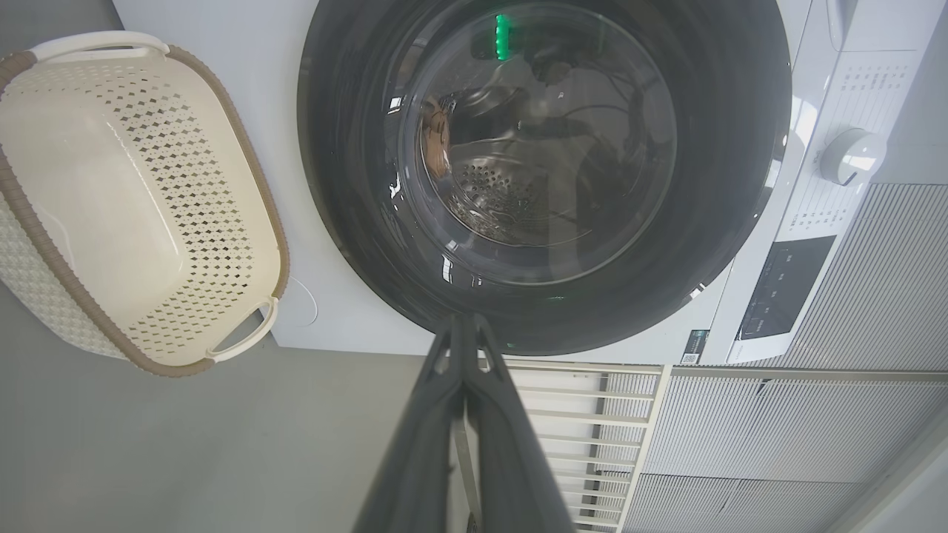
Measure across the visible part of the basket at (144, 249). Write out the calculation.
True size ≈ 27.3 cm
Opposite edges: (144, 34), (144, 369)
Size in the image = 369 - 34 = 335 px
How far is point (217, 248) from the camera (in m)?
0.450
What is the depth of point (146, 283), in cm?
40.6
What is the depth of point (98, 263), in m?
0.358
